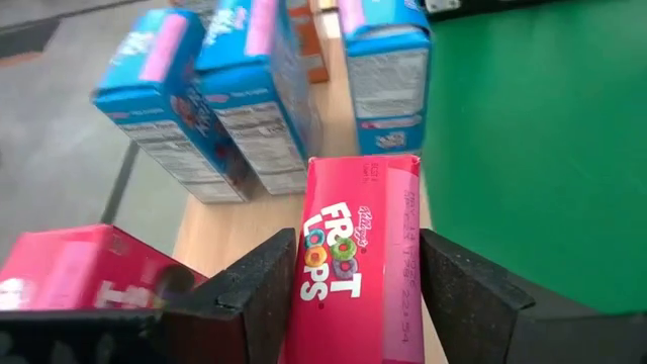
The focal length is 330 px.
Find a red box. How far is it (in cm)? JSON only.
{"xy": [356, 314], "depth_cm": 8.3}
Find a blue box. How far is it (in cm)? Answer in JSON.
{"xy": [255, 90], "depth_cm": 16.5}
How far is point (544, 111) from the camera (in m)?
0.422
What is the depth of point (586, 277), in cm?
31.8
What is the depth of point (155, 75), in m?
0.168
